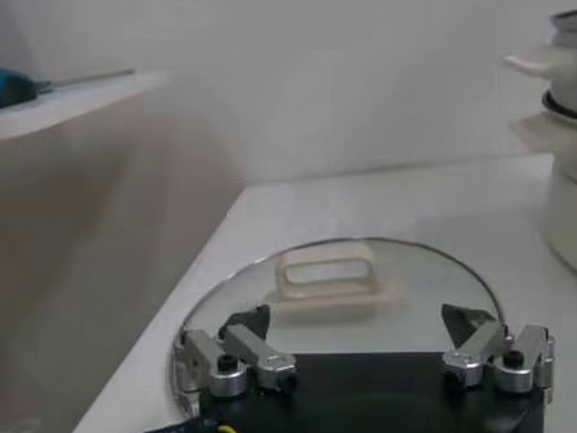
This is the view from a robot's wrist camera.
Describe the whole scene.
A gripper with two silver and black jaws reaches over a white surface in a plain, pale corner. A clear round lid with a cream handle is in front of it. Pale cookware is stacked at the right edge, and a white shelf juts in from the left.
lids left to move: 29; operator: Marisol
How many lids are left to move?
There are 29 lids left to move.
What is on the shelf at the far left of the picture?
It looks like a tool with a blue and black handle and a thin metal shaft.
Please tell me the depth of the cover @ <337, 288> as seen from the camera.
~36.1 centimeters
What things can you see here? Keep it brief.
Glass lid, white pots, shelf, blue-handled tool, robot gripper
